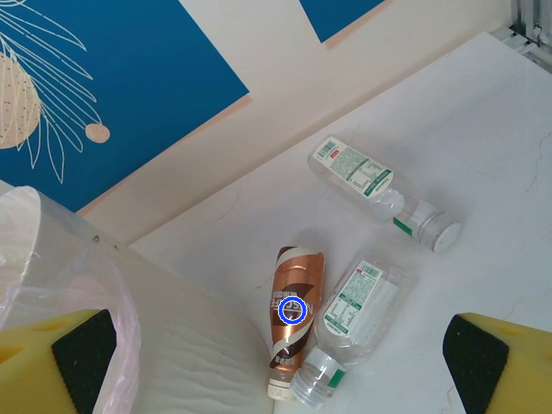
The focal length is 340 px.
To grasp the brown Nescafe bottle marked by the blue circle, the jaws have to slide right.
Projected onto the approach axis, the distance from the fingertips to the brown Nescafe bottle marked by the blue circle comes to 21.1 centimetres.
